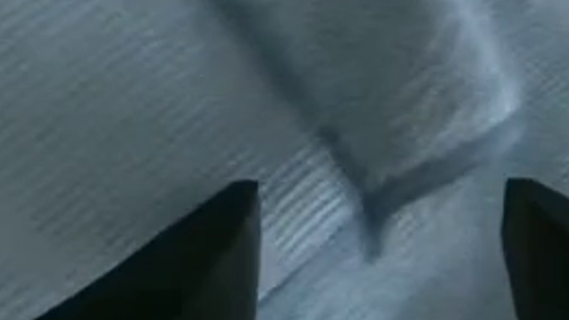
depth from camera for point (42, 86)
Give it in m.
0.119 metres

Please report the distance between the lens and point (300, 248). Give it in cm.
13.5 centimetres

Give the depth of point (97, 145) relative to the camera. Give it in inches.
4.9 inches

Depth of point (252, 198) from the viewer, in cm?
10.2 centimetres

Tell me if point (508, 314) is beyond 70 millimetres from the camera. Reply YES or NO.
YES

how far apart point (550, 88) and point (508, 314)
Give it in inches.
2.0 inches

